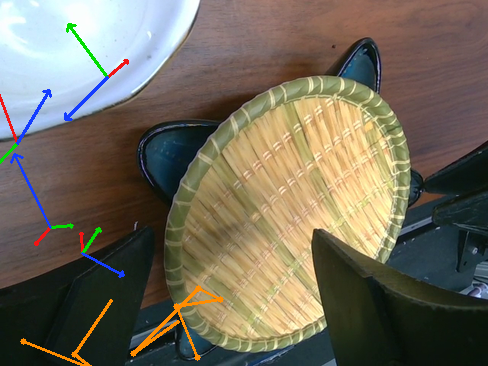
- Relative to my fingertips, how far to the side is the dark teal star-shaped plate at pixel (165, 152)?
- 3 centimetres left.
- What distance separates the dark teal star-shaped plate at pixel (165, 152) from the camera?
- 14 centimetres.
